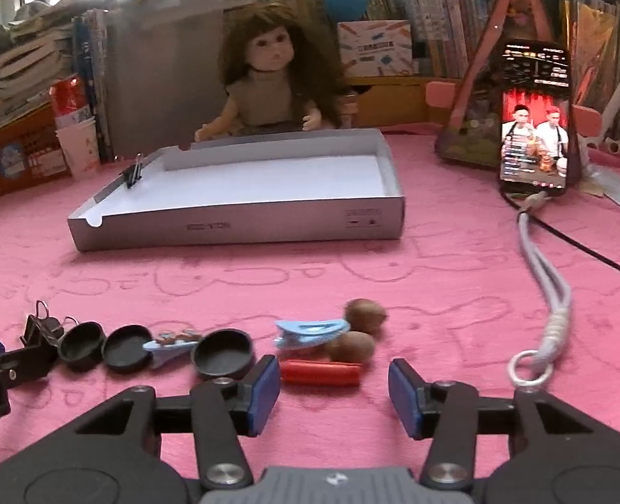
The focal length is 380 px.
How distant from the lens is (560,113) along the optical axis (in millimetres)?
308

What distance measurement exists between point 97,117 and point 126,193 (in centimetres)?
29.9

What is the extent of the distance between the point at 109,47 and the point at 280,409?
0.67 meters

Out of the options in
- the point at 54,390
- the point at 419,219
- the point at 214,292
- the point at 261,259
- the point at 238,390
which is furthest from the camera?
the point at 419,219

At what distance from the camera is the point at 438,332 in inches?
7.77

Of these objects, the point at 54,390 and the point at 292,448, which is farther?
the point at 54,390

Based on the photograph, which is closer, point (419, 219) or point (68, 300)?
point (68, 300)

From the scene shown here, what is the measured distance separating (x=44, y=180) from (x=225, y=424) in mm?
764

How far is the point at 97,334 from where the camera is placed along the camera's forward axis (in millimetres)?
205

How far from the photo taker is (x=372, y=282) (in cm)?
24.3

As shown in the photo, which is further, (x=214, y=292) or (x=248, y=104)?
(x=248, y=104)

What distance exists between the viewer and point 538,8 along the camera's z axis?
291 millimetres

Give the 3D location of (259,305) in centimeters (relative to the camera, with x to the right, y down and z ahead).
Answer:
(-3.1, 3.3, 23.2)

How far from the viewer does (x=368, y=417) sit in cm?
15.6

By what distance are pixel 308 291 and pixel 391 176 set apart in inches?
5.82

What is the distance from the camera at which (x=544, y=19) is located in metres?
0.29

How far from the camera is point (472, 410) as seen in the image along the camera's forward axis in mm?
75

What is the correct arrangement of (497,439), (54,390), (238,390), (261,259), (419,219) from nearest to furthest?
(238,390), (497,439), (54,390), (261,259), (419,219)

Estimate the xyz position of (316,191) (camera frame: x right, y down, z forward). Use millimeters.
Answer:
(6, -61, 379)

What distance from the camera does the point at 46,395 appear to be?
0.565 feet

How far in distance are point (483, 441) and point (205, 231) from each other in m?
0.24

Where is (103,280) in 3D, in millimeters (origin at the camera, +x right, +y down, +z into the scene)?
(-165, 20, 271)

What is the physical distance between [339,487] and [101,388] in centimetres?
17.9
